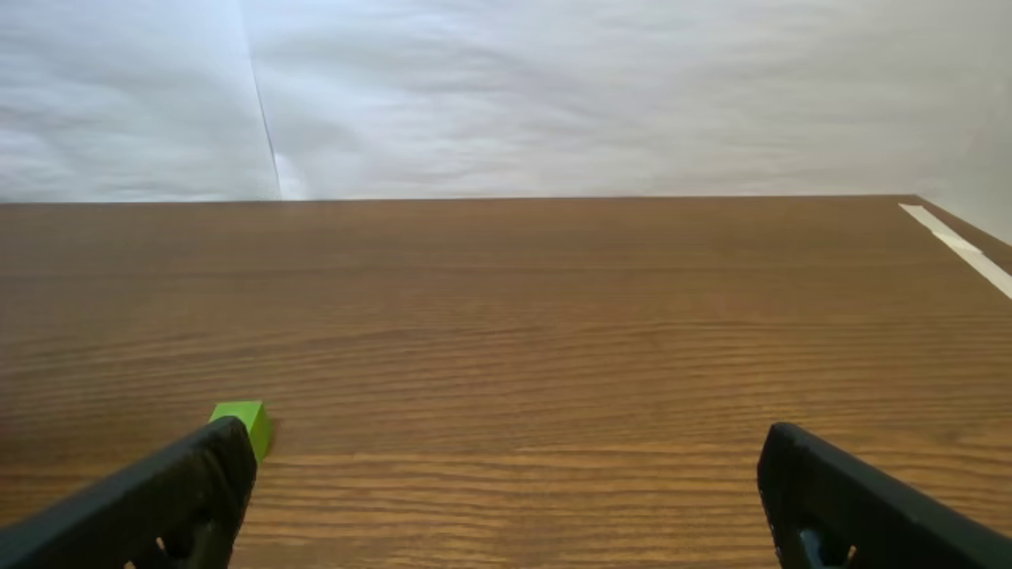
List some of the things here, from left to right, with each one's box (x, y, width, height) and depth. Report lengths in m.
- green cube: [209, 401, 63, 62], 0.301 m
- white tape strip: [900, 204, 112, 95], 0.522 m

